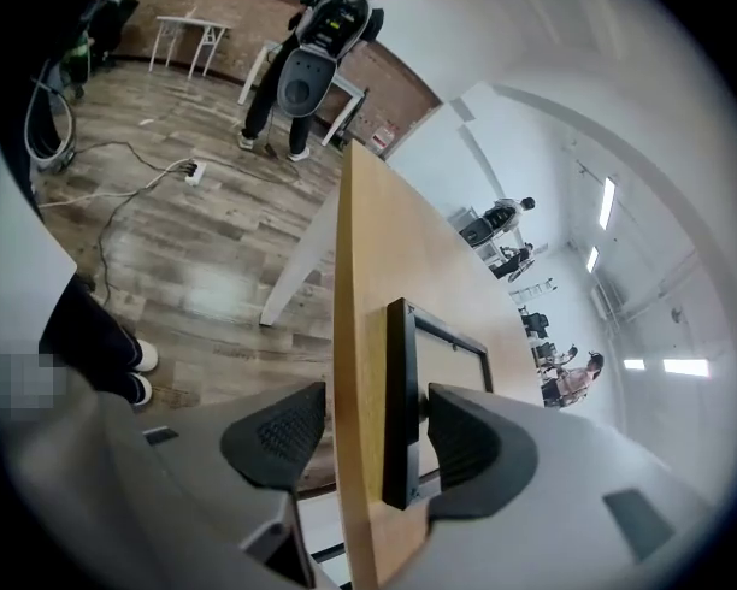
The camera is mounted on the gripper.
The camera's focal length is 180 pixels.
Give me the depth of the spot at pixel (x=524, y=196).
Options: 289.6cm | 547.5cm | 153.1cm
289.6cm
In the actual world, the spot at pixel (x=239, y=159) is how far from the spot at pixel (x=241, y=305)?
Options: 70.0cm | 106.4cm
106.4cm
Looking at this photo, what's the depth of the table seen at (x=361, y=287)?
Options: 5.6cm | 12.2cm | 8.3cm
12.2cm
ok so the spot at pixel (x=239, y=159) and the spot at pixel (x=241, y=305), which one is further away from the camera in this shot
Options: the spot at pixel (x=239, y=159) | the spot at pixel (x=241, y=305)
the spot at pixel (x=239, y=159)
Which is farther out, the spot at pixel (x=271, y=229) or the spot at pixel (x=454, y=214)?
Options: the spot at pixel (x=271, y=229) | the spot at pixel (x=454, y=214)
the spot at pixel (x=454, y=214)
How far from the camera would you say the spot at pixel (x=237, y=228) is?
Options: 78.8cm | 157.0cm | 19.8cm | 39.5cm
78.8cm
How far apart are the table seen at (x=361, y=287) and the spot at pixel (x=524, y=196) in real space, point to point?
Options: 483.5cm | 152.6cm | 271.6cm
483.5cm
